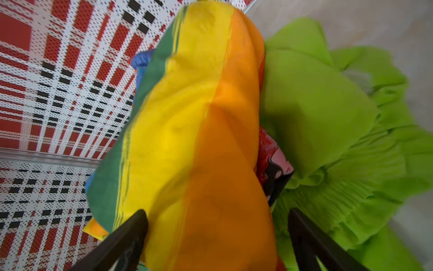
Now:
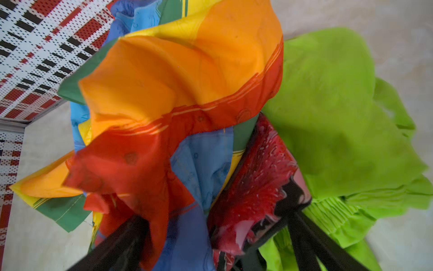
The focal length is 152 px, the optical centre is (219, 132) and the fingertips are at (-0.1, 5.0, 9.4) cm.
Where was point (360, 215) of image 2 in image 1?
[376, 198]
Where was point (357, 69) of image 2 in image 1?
[309, 48]
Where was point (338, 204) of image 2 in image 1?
[345, 188]
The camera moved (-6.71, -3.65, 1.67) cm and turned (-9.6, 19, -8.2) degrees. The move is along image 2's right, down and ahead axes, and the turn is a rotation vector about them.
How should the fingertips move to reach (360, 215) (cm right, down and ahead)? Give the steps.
Match in image 1: (376, 198)
Lens distortion: small
With the camera's turn undone = (376, 198) rotated by (9.6, -19, 8.2) degrees = (285, 172)
Disparity in x = 285 − 360 = -75 px
Pixels from centre = 285 − 219 = 66 px
Depth = (focal length × move right − pixels from centre × move ahead) / disparity = (152 × (-6.71) − 66 × 1.67) / (-75) = (-1019.92 − 110.22) / (-75) = -1130.14 / (-75) = 15.1 cm
Right of the camera ≈ 14.1 cm
Down from the camera ≈ 7.8 cm
Offset = (right, down, depth) − fingertips = (14.1, 7.8, 15.1) − (-0.1, 5.0, 9.4) = (14.2, 2.8, 5.7) cm
Between the fingers? no
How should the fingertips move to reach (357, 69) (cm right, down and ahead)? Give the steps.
Match in image 1: (309, 48)
Lens distortion: small
With the camera's turn undone = (309, 48) rotated by (9.6, -19, 8.2) degrees = (267, 37)
Disparity in x = 267 − 357 = -90 px
Pixels from centre = 267 − 219 = 48 px
Depth = (focal length × move right − pixels from centre × move ahead) / disparity = (152 × (-6.71) − 48 × 1.67) / (-90) = (-1019.92 − 80.16) / (-90) = -1100.08 / (-90) = 12.2 cm
Right of the camera ≈ 11.2 cm
Down from the camera ≈ -4.8 cm
Offset = (right, down, depth) − fingertips = (11.2, -4.8, 12.2) − (-0.1, 5.0, 9.4) = (11.3, -9.8, 2.8) cm
Between the fingers? no
